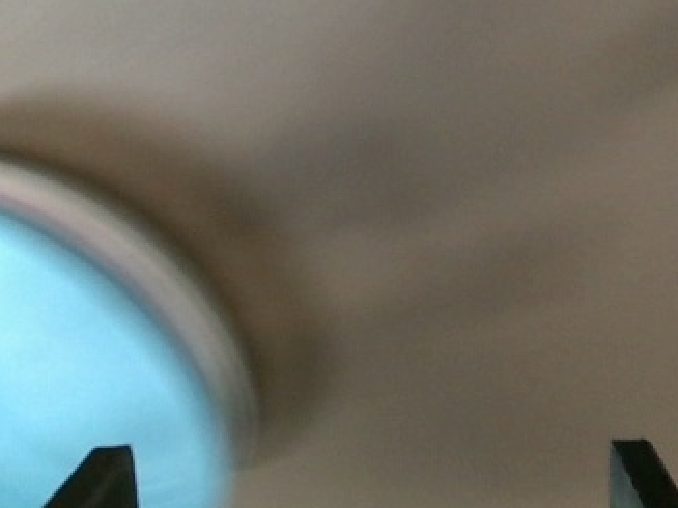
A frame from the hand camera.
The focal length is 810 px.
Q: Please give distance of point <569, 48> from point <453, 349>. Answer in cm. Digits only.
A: 13.0
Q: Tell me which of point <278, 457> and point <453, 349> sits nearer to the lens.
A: point <453, 349>
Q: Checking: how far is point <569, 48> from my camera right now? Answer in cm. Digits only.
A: 22.2
